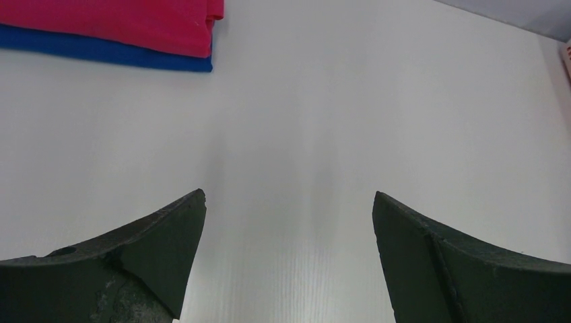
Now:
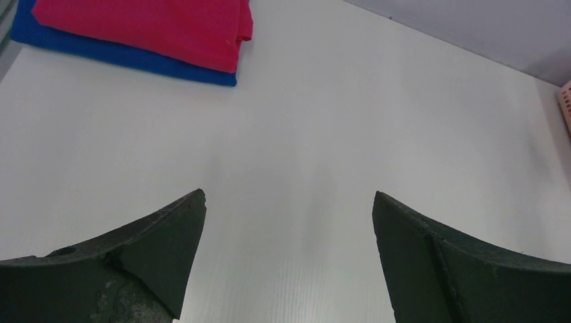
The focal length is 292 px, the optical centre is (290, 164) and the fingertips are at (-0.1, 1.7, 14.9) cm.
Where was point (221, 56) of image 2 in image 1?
[191, 40]
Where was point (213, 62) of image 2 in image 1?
[183, 47]
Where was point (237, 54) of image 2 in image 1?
[210, 35]
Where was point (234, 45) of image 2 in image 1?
[204, 26]
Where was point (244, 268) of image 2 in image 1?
[246, 262]
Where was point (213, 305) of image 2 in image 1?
[216, 299]
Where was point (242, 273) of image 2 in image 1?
[244, 266]
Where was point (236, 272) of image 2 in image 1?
[237, 266]
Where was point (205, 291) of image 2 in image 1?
[208, 282]
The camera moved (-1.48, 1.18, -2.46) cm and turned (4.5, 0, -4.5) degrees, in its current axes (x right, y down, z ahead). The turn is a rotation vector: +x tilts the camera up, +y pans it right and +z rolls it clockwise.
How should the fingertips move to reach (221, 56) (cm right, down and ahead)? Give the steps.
Same point in image 1: (191, 40)
Lens distortion: small
With the camera's turn undone = (191, 40) rotated by (-4.5, 0, 4.5) degrees = (203, 59)
Disparity in x = 203 - 221 = -18 px
Pixels from centre = 203 - 290 = -87 px
Depth = (focal length * move right - pixels from centre * move ahead) / disparity = (292 * (-1.48) - (-87) * (-2.46)) / (-18) = (-432.16 - 214.02) / (-18) = -646.18 / (-18) = 35.9 cm
Right of the camera: about -8.6 cm
Down from the camera: about -13.4 cm
Offset = (right, down, depth) - fingertips = (-8.6, -13.4, 35.9) - (-0.1, 1.7, 14.9) = (-8.5, -15.1, 21.0) cm
Would closing now pinch that exact spot? no
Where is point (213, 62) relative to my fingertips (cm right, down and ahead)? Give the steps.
Same point in image 1: (183, 47)
Lens distortion: small
With the camera's turn undone = (183, 47) rotated by (-4.5, 0, 4.5) degrees = (194, 65)
Disparity in x = 194 - 213 = -19 px
Pixels from centre = 194 - 290 = -96 px
Depth = (focal length * move right - pixels from centre * move ahead) / disparity = (292 * (-1.48) - (-96) * (-2.46)) / (-19) = (-432.16 - 236.16) / (-19) = -668.32 / (-19) = 35.2 cm
Right of the camera: about -9.4 cm
Down from the camera: about -12.4 cm
Offset = (right, down, depth) - fingertips = (-9.4, -12.4, 35.2) - (-0.1, 1.7, 14.9) = (-9.3, -14.1, 20.3) cm
Would closing now pinch that exact spot? no
